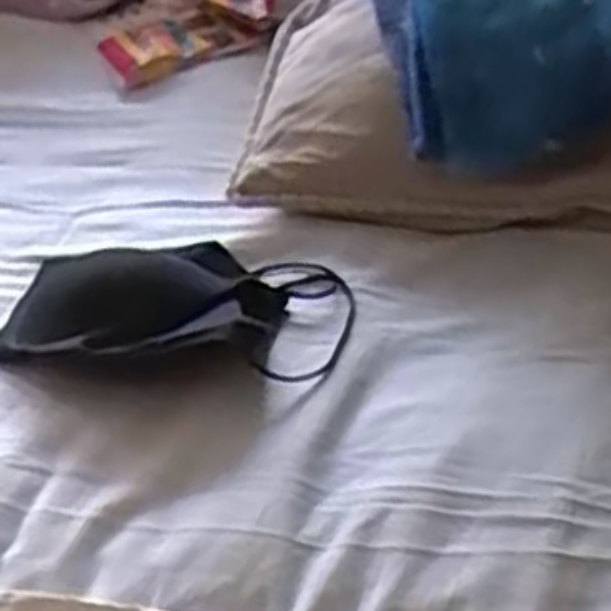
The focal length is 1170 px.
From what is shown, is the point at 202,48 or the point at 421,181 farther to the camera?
the point at 202,48

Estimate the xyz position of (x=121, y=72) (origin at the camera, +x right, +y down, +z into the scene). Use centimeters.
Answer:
(-15.7, -20.1, 105.3)

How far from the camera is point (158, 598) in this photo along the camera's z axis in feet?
2.029

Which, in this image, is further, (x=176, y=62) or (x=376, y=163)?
(x=176, y=62)

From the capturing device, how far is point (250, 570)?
0.612 m

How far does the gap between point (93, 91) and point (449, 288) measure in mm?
409

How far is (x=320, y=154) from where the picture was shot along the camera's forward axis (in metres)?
0.838

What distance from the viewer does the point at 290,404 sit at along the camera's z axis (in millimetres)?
712

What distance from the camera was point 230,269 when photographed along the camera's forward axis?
80.3 cm

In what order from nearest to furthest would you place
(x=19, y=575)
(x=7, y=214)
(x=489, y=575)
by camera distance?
(x=489, y=575) → (x=19, y=575) → (x=7, y=214)

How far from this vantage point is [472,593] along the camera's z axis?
579 mm

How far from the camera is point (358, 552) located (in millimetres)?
611

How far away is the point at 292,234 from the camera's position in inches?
33.32

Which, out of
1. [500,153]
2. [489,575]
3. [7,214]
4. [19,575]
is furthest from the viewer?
[7,214]

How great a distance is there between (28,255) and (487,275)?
1.121ft

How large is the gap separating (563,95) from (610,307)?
5.83 inches

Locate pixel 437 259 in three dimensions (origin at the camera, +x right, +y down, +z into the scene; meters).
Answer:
(0.093, -0.033, 0.822)

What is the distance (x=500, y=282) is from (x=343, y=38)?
22.8cm

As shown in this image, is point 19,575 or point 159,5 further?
point 159,5

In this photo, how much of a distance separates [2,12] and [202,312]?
51.0 cm

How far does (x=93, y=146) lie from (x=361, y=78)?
0.251 metres

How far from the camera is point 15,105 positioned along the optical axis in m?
1.057

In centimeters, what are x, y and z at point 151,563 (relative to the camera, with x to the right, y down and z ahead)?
(-8.3, 14.0, 63.5)
